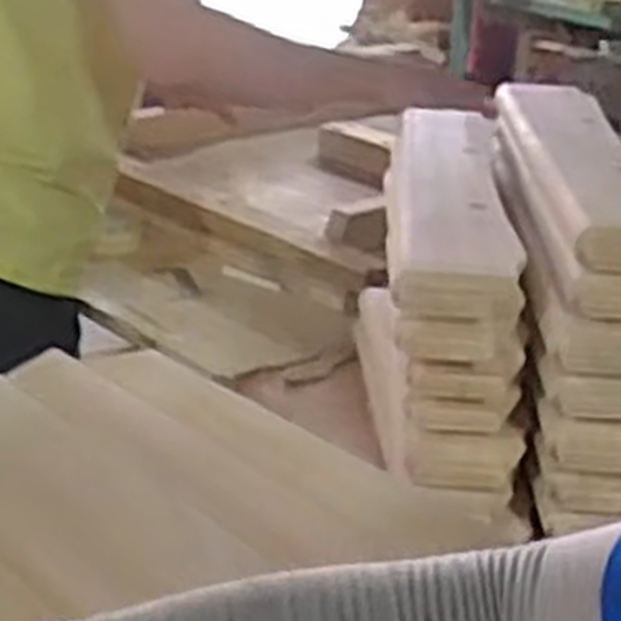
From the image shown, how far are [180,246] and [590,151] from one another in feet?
2.311

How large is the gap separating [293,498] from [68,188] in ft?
2.211

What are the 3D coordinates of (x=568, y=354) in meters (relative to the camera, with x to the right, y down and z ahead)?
(0.166, 0.028, 0.771)

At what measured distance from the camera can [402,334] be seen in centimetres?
78.1

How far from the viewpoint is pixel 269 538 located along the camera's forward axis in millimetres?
673

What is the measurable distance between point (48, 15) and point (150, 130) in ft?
1.949

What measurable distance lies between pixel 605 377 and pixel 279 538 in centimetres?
24.5

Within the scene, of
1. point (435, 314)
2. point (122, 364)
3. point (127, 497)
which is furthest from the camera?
point (122, 364)

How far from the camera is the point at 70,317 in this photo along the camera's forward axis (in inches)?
52.75

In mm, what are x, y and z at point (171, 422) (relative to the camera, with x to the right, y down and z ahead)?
(-86, 70, 759)

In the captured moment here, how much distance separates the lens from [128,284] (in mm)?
1395

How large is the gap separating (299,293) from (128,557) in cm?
75.4

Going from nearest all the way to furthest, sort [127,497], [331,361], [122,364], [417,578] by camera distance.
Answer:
[417,578] → [127,497] → [122,364] → [331,361]

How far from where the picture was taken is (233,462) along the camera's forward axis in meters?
0.717

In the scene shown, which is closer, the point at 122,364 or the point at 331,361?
the point at 122,364

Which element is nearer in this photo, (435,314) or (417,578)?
(417,578)

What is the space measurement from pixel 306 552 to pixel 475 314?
0.198 meters

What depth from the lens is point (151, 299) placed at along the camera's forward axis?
1.371 meters

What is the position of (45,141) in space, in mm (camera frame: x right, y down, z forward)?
(-285, -181, 1339)

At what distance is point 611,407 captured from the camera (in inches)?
30.54

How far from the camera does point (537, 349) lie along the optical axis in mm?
829

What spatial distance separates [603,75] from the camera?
2366 mm
